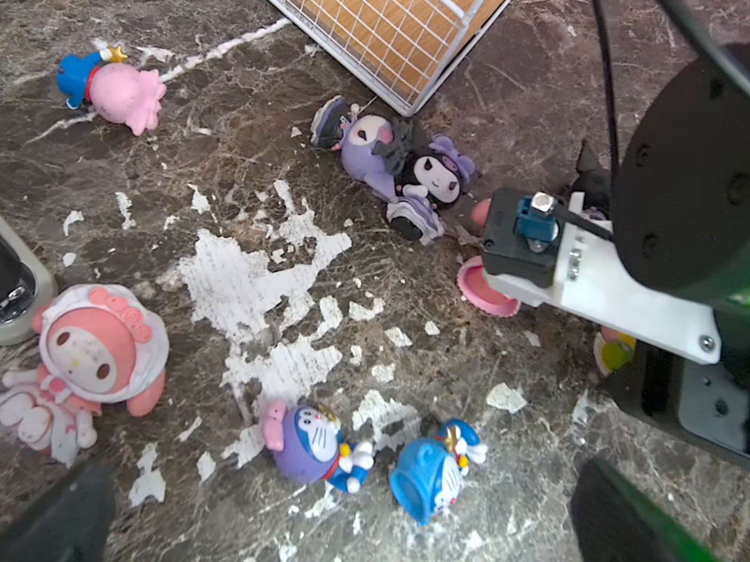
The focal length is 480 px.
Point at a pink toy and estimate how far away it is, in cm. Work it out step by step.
Location: (102, 341)
Edge pixels: (39, 346), (152, 407)
Apparent size = √((152 - 39)² + (407 - 346)²) = 128 px
Physical size ≈ 4.9 cm
Depth = focal length × physical size / apparent size = 480 × 4.9 / 128 = 18.4 cm
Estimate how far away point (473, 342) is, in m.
0.27
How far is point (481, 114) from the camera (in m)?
0.34
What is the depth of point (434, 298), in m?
0.27
